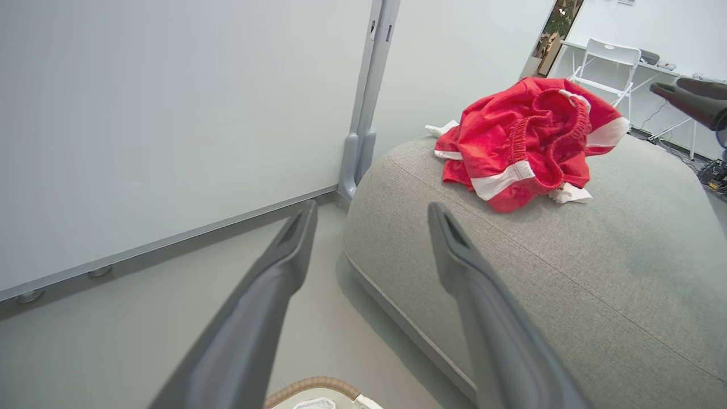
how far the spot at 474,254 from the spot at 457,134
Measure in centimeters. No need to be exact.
Around 37 cm, point to point.
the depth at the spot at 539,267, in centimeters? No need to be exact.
About 31 cm.
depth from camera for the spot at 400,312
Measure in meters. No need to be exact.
Estimated at 0.46 m.
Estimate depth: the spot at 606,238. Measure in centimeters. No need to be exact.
Around 33 cm.
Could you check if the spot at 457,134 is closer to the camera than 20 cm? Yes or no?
no
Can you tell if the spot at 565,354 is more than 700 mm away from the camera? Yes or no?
no
